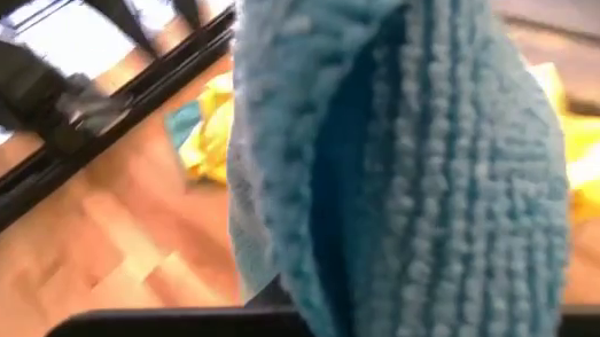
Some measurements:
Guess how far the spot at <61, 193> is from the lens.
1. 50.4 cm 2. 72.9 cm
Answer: 1.
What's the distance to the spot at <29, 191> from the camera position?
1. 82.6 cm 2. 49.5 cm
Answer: 2.
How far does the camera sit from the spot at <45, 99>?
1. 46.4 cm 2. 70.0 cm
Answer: 1.
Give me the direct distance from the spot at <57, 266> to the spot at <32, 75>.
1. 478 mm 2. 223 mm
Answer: 2.
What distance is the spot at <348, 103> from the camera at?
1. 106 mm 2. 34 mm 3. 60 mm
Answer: 3.
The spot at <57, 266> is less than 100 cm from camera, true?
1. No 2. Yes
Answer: 2.
